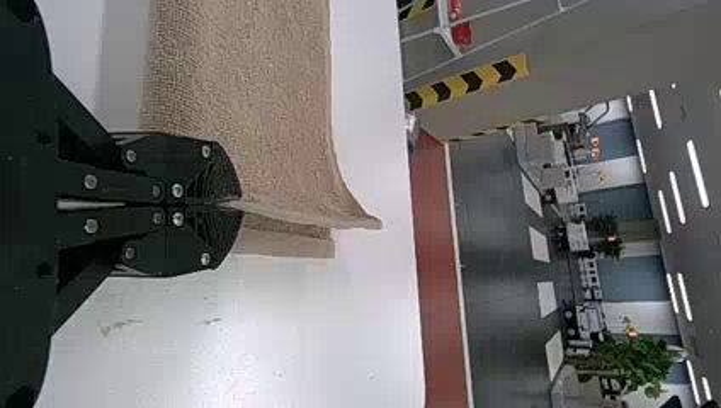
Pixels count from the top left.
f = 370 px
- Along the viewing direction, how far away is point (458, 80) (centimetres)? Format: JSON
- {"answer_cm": 219.1}
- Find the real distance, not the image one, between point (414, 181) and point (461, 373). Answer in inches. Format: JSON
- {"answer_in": 57.9}
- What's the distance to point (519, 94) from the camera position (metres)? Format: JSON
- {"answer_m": 2.274}
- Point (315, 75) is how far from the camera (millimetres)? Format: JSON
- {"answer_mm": 319}
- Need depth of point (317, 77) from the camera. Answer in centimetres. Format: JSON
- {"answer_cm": 32.0}
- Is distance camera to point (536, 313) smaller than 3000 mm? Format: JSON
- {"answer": false}
